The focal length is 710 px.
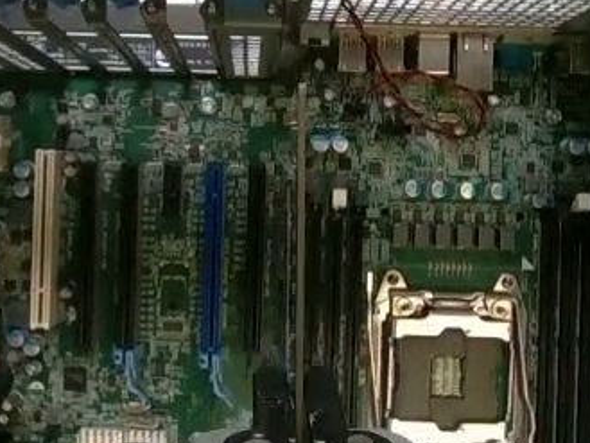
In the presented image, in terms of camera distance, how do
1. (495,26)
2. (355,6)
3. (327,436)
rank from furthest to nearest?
(495,26), (355,6), (327,436)

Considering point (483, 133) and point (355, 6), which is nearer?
point (355, 6)

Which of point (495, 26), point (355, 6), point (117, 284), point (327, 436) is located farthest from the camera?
point (117, 284)

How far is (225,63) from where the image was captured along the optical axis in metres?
0.303

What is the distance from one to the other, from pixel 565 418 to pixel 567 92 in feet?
0.524

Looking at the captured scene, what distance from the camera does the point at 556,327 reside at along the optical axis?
0.357 metres

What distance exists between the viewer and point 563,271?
35.6 centimetres

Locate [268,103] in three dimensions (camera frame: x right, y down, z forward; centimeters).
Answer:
(-1.4, -5.9, 34.7)

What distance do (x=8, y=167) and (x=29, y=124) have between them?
24 millimetres

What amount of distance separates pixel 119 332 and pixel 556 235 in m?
0.219

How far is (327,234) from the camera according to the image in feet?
1.133

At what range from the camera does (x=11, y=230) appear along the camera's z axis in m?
0.338

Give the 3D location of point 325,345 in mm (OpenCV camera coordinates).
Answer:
(14, 60, 349)

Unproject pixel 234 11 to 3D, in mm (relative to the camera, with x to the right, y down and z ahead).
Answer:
(-21, -71, 235)

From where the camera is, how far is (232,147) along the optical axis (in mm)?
346

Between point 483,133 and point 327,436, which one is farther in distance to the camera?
point 483,133

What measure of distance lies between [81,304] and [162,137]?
90mm

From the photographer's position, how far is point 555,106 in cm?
35.6

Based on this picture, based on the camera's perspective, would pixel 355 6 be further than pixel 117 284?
No

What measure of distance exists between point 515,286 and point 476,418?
67 mm

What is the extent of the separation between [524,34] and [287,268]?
155 millimetres

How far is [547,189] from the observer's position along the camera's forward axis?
356 millimetres

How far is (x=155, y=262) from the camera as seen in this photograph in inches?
13.59
